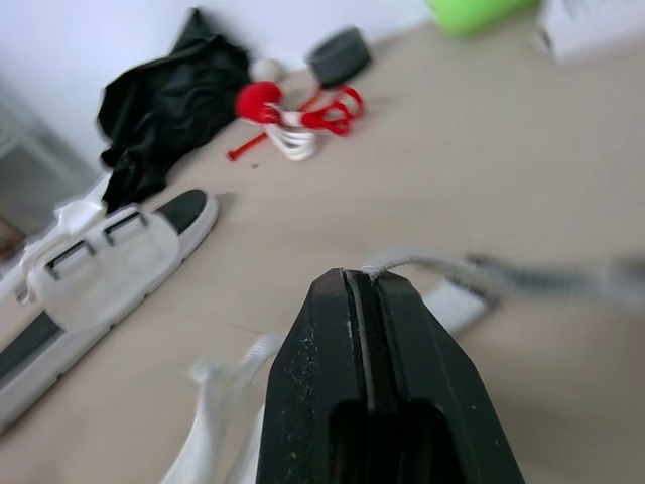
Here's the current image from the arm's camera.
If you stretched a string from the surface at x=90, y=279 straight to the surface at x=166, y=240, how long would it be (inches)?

2.4 inches.

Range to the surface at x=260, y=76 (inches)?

21.5 inches.

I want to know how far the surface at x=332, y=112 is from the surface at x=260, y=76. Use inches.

9.3 inches.

